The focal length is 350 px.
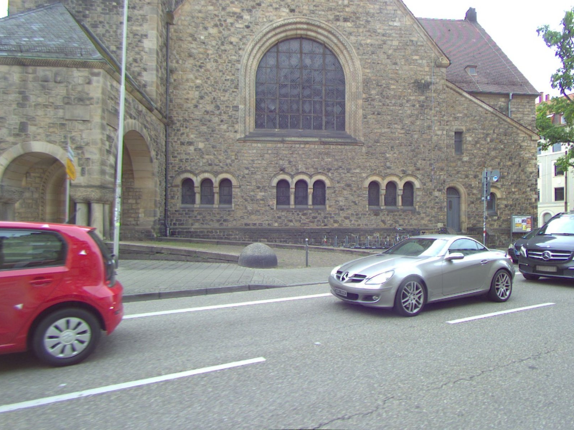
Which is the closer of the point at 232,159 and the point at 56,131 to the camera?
the point at 56,131

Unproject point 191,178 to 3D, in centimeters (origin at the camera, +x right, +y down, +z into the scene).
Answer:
(-540, -200, 2036)

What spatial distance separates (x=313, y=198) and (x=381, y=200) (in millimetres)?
3943

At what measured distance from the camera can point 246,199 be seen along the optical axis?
19969 millimetres

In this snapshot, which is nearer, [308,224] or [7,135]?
[7,135]

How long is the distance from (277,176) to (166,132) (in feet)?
21.1

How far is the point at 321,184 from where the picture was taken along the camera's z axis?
20.6 metres

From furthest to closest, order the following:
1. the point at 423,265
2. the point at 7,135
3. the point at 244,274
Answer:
the point at 7,135
the point at 244,274
the point at 423,265

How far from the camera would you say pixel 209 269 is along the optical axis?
974cm

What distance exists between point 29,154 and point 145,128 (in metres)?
4.90

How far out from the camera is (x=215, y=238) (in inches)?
707

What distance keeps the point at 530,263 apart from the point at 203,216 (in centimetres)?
1558

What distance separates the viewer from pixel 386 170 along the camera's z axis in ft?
66.4

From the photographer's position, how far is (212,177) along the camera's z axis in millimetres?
19949

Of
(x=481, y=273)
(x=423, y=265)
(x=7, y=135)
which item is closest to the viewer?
(x=423, y=265)

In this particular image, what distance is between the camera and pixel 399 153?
2032 centimetres

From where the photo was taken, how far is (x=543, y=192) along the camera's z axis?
52165 mm

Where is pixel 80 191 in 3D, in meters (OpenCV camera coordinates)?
(-7.11, -0.79, 12.70)

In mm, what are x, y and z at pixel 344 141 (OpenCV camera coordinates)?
(3340, -4088, 20233)

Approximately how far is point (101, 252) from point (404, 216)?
18.4 meters

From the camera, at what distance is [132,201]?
1807 centimetres

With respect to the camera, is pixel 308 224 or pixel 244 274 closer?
pixel 244 274

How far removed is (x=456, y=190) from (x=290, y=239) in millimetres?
11742
